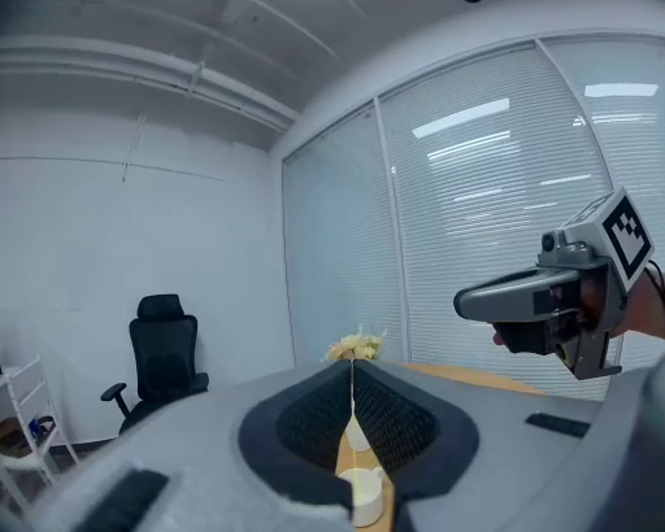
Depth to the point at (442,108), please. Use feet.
The point at (442,108) sits 2.7 feet from the camera.
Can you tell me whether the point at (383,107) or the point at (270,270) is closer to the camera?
Between the point at (383,107) and the point at (270,270), the one that comes first in depth is the point at (383,107).
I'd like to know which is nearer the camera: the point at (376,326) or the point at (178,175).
Of the point at (376,326) and the point at (178,175), the lower depth value goes to the point at (376,326).
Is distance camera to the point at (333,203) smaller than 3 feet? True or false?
False.
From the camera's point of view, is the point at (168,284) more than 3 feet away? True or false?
True.
